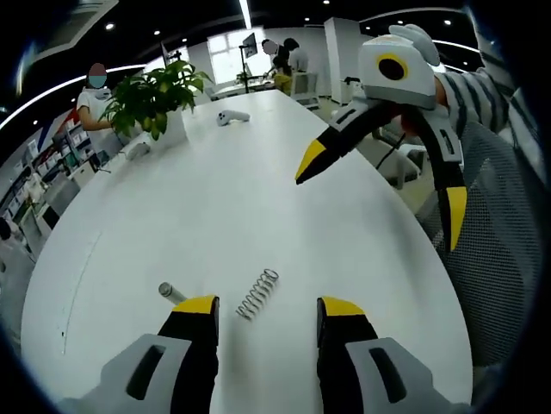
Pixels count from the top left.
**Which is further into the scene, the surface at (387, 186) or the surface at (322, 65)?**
The surface at (322, 65) is more distant.

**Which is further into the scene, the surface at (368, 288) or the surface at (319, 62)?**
The surface at (319, 62) is more distant.

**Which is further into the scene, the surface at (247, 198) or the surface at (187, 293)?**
The surface at (247, 198) is more distant.

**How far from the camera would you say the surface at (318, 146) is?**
Roughly 0.170 m from the viewpoint.

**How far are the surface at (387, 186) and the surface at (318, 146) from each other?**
Around 0.163 m, point to point.

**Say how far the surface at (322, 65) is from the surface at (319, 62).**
approx 0.103 m

